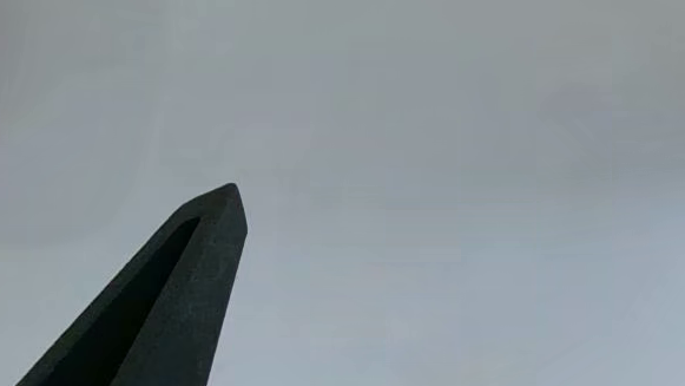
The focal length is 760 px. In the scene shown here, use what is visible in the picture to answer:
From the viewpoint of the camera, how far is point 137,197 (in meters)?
0.396

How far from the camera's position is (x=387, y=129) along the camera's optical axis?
0.427 metres

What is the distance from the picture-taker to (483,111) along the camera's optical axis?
1.430 ft

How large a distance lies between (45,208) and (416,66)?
0.215m

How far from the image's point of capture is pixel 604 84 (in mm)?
452

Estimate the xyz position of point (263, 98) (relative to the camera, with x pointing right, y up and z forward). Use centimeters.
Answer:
(-4.2, 5.2, 44.0)

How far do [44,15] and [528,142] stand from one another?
29.2 cm

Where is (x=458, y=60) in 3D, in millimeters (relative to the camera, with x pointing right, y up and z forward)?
(72, 80, 463)

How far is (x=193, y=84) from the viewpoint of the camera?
0.448 meters

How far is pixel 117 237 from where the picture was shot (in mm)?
381

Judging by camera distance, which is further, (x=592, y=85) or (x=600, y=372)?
(x=592, y=85)

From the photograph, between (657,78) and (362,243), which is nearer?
(362,243)

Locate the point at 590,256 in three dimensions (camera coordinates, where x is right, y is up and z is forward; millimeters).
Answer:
(126, -32, 372)

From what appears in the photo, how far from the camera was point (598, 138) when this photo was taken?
0.423m

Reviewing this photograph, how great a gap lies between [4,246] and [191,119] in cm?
11.1

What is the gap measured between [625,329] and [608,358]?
0.019 m

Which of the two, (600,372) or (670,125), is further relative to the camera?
(670,125)

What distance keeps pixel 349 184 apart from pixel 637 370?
0.561 ft

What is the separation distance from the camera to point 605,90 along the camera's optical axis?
1.472 feet

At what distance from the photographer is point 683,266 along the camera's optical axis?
367 mm

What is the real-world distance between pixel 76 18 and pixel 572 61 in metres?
0.298
